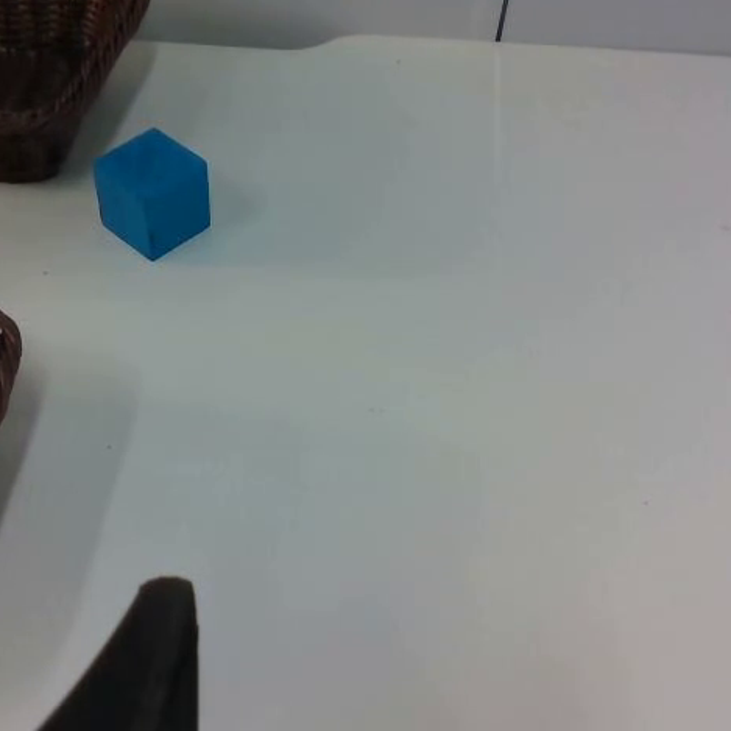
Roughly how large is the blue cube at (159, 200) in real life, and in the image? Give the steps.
Physical size ≈ 6.6 cm
Edges: (125, 144), (184, 242)
Size in the image = √((184 - 125)² + (242 - 144)²) = 114 px
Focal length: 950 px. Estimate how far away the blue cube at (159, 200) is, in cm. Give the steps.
Depth = focal length × physical size / size in the image = 950 × 6.6 / 114 = 55.0 cm
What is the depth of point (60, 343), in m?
0.53
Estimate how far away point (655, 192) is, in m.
0.61
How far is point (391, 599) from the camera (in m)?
0.42
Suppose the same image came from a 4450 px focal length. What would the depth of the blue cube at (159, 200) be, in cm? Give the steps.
Depth = focal length × physical size / size in the image = 4450 × 6.6 / 114 = 257.6 cm
